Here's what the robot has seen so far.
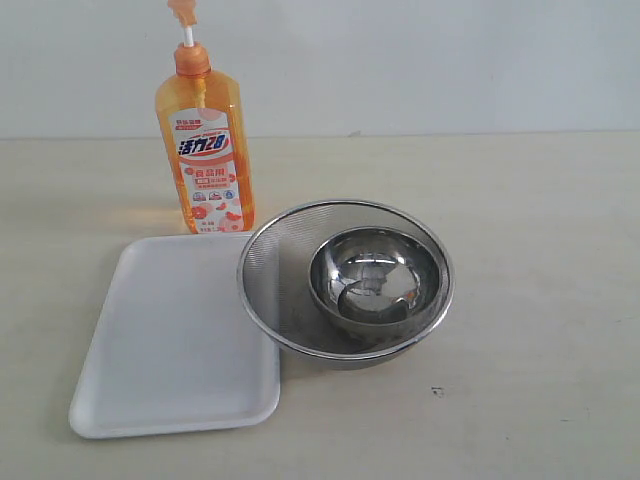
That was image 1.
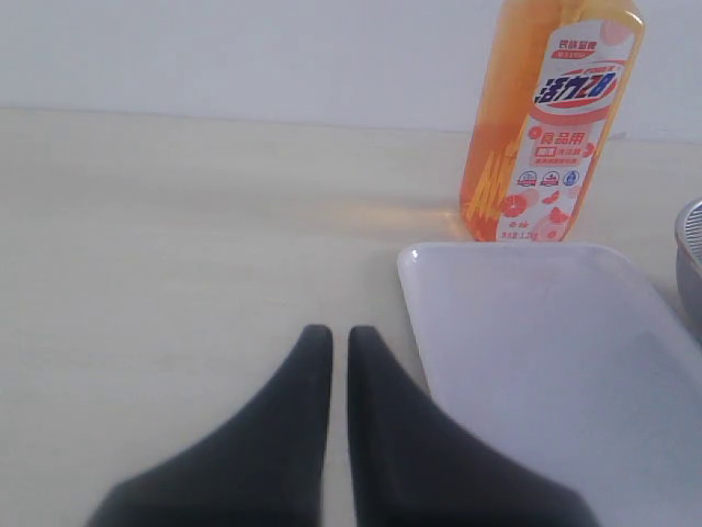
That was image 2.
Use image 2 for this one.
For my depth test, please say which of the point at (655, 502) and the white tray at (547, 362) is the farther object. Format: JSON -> {"value": "white tray at (547, 362)"}
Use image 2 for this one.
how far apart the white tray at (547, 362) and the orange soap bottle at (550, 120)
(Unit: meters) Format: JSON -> {"value_m": 0.178}
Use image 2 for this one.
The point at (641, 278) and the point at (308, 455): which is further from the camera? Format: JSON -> {"value": "point at (641, 278)"}
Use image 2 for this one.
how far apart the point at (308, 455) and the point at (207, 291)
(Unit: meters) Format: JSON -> {"value_m": 0.352}
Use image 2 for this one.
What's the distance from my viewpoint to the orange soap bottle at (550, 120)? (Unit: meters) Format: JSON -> {"value_m": 0.406}
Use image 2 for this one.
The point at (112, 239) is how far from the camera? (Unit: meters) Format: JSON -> {"value_m": 0.452}
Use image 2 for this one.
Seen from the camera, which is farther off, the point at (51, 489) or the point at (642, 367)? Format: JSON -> {"value": "point at (642, 367)"}
